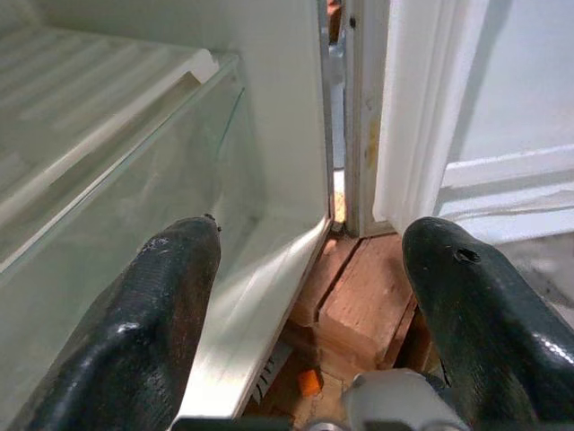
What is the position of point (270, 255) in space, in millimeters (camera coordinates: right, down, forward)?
(-20, 48, 438)

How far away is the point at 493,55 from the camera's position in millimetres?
308

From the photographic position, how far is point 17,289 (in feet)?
0.680

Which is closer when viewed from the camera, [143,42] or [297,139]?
[143,42]

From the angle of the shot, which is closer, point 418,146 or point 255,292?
point 418,146

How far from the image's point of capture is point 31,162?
0.208 meters

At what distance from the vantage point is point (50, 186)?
0.209 meters

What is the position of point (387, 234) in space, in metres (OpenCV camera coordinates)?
(0.137, 0.027, 0.497)

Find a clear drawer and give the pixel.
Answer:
(134,224)

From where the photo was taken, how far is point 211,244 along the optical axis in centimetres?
9.2

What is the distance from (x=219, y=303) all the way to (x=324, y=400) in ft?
0.893

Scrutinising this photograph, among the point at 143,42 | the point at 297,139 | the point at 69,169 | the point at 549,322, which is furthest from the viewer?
the point at 297,139

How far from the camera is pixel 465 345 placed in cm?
7.2

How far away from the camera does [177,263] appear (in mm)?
70

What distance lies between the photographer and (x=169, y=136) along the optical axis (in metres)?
0.289

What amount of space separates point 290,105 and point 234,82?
0.059 m

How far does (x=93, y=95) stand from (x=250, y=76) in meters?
0.147

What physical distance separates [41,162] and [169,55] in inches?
5.15
